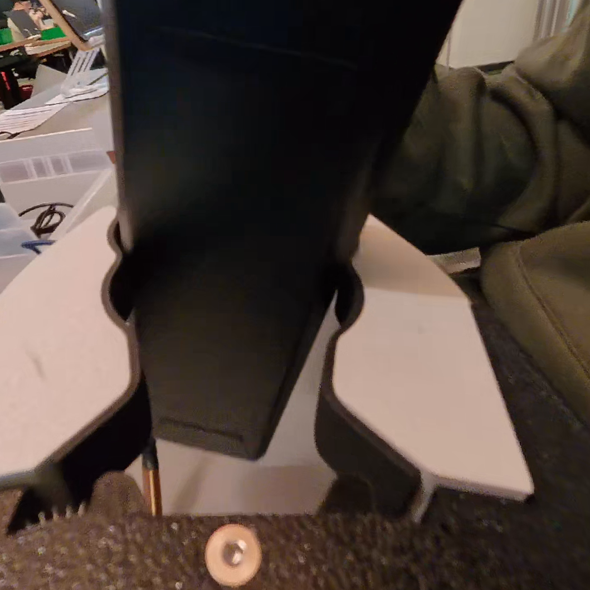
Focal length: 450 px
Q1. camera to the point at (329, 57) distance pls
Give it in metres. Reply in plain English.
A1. Maybe 0.066 meters.

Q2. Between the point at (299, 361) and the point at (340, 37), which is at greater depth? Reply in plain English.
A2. Probably the point at (299, 361).

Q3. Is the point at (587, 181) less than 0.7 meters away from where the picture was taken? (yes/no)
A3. Yes

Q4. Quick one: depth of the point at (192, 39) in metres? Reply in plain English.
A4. I'd say 0.063 meters.

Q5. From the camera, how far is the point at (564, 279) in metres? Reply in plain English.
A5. Close to 0.273 meters.

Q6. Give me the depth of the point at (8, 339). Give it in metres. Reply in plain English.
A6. About 0.076 meters.

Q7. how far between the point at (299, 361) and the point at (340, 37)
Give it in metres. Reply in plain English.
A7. Approximately 0.081 meters.

